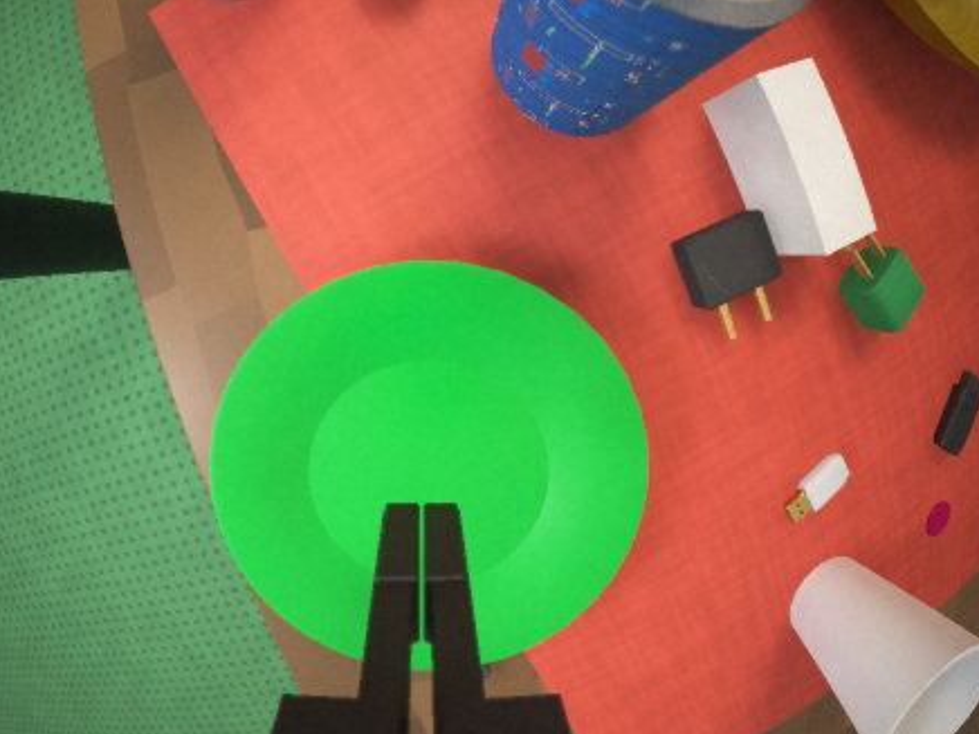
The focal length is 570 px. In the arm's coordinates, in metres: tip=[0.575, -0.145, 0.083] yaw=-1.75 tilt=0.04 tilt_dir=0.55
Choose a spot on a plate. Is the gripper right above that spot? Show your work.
Plate: at (421, 429)
Spot straight below the gripper: (425, 449)
Offset right in the image ≈ -0.002 m
Offset up in the image ≈ 0.009 m
Image right, in the arm's axes = (cos(yaw), sin(yaw)) = (cos(-1.75), sin(-1.75)) = (-0.178, -0.984)
Image up, in the arm's axes = (-sin(yaw), cos(yaw)) = (0.984, -0.178)
Move = offset right * image right + offset up * image up = -0.002 * (-0.178, -0.984) + 0.009 * (0.984, -0.178) = (0.009, 0.000) m
Goal = tip + move = (0.575, -0.145) + (0.009, 0.000) = (0.584, -0.145) m
Distance to move = sqrt(0.009^2 + 0.000^2) = 0.009 m
Lined up (within 0.02 m)? 0.009 < 0.02, so yes
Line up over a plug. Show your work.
Plug: at (728, 263)
Spot straight below the gripper: (425, 449)
Offset right in the image ≈ 0.115 m
Offset up in the image ≈ 0.077 m
Image right, in the arm's axes = (cos(yaw), sin(yaw)) = (cos(-1.75), sin(-1.75)) = (-0.178, -0.984)
Image up, in the arm's axes = (-sin(yaw), cos(yaw)) = (0.984, -0.178)
Move = offset right * image right + offset up * image up = 0.115 * (-0.178, -0.984) + 0.077 * (0.984, -0.178) = (0.055, -0.127) m
Goal = tip + move = (0.575, -0.145) + (0.055, -0.127) = (0.630, -0.272) m
Distance to move = sqrt(0.055^2 + (-0.127)^2) = 0.138 m
Lined up already (within 0.02 m)? 0.138 >= 0.02, so no
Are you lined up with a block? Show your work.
Block: at (793, 160)
Spot straight below the gripper: (425, 449)
Offset right in the image ≈ 0.128 m
Offset up in the image ≈ 0.115 m
Image right, in the arm's axes = (cos(yaw), sin(yaw)) = (cos(-1.75), sin(-1.75)) = (-0.178, -0.984)
Image up, in the arm's axes = (-sin(yaw), cos(yaw)) = (0.984, -0.178)
Move = offset right * image right + offset up * image up = 0.128 * (-0.178, -0.984) + 0.115 * (0.984, -0.178) = (0.090, -0.146) m
Goal = tip + move = (0.575, -0.145) + (0.090, -0.146) = (0.665, -0.291) m
Distance to move = sqrt(0.090^2 + (-0.146)^2) = 0.172 m
Lined up (within 0.02 m)? 0.172 >= 0.02, so no
